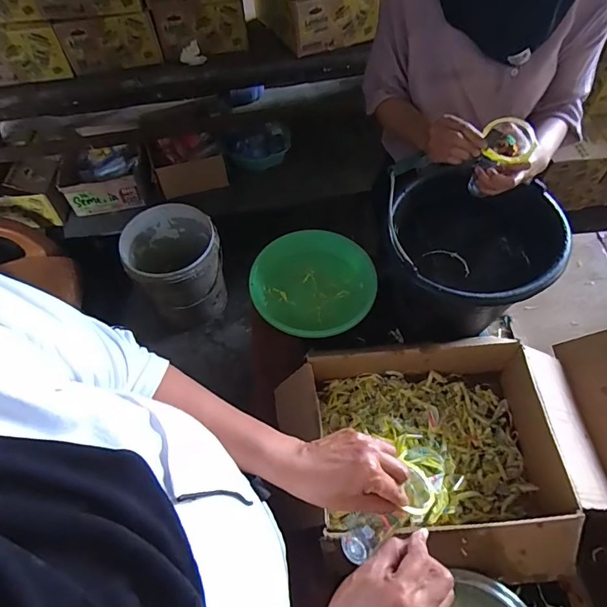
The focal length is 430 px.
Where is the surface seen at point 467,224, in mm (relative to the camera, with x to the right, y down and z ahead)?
(282, -136, 731)

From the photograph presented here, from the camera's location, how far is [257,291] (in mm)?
799

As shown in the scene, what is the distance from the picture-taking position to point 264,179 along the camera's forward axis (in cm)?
161.7

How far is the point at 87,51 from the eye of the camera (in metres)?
1.084

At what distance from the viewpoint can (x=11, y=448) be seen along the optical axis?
0.635 feet

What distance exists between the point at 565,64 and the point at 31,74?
120.0 centimetres

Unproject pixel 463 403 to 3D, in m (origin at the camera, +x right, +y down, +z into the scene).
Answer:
(0.267, 0.168, 0.712)

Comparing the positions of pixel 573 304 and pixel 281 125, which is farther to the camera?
pixel 281 125

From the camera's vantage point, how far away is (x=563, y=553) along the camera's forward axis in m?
0.550

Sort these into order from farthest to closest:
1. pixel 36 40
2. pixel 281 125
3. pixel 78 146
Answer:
pixel 281 125 → pixel 78 146 → pixel 36 40

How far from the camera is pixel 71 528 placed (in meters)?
0.200

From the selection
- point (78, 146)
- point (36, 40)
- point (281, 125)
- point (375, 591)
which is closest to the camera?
point (375, 591)

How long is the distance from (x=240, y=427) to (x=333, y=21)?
1095 mm

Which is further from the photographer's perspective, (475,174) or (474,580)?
(475,174)

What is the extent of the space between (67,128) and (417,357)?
3.615ft

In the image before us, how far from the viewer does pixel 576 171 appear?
150.9 cm

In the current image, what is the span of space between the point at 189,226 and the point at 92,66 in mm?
538

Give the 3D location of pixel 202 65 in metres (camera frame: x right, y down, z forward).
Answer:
(-0.272, -0.638, 1.140)

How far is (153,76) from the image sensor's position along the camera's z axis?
1.100 meters

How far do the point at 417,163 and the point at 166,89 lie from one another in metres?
0.777

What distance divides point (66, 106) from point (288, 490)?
1132mm

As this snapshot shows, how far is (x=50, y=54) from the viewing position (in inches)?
41.64
